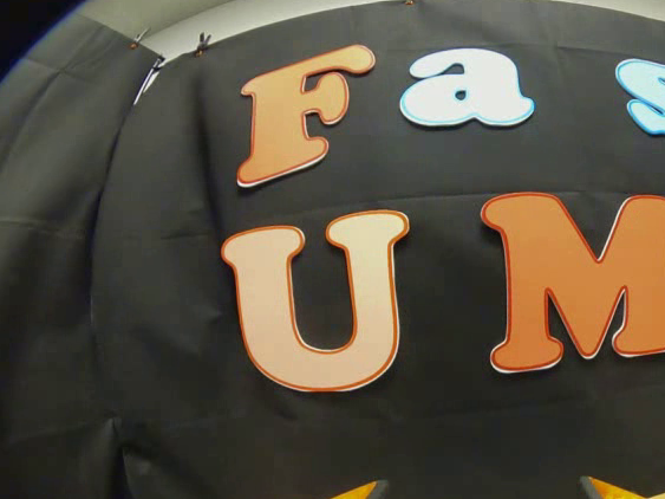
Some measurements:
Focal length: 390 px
From where the picture was taken, the point at column 334, row 168 is about 694 millimetres away.
From where the picture was taken, the point at column 434, row 137 is about 649 millimetres away.
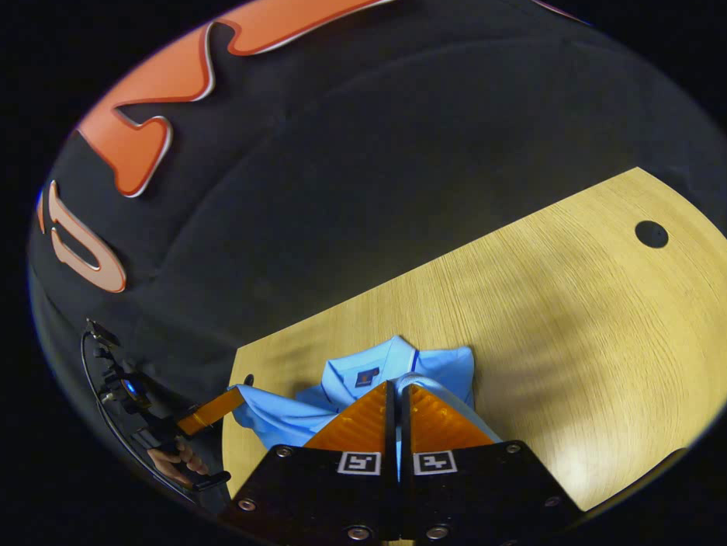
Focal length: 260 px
From where the picture was taken, the point at column 299, row 376 is about 411 millimetres away.
From where the picture was taken, the point at column 410, row 335 is about 319 millimetres away.
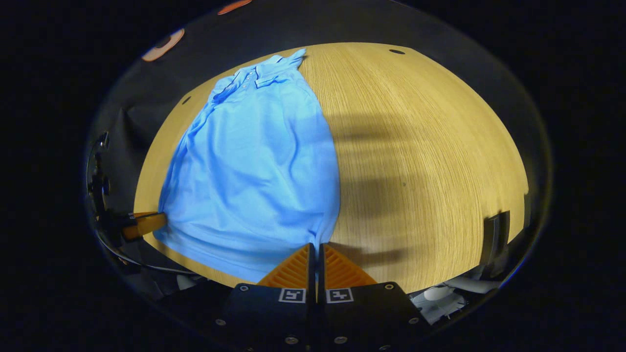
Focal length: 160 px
From where the picture was taken, the point at column 377, row 141 is about 166 millimetres away.
From where the picture was taken, the shirt at pixel column 254, row 165 is about 180 millimetres away.
